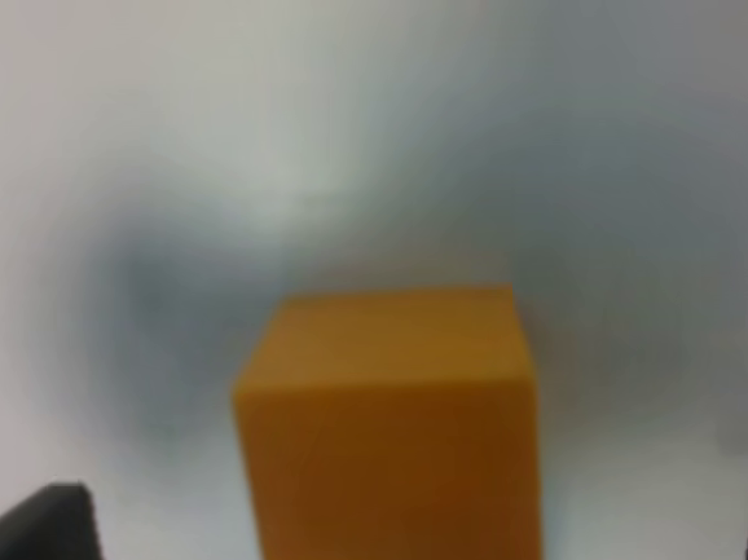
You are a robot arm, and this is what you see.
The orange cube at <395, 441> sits 10 mm from the gripper's fingertips.
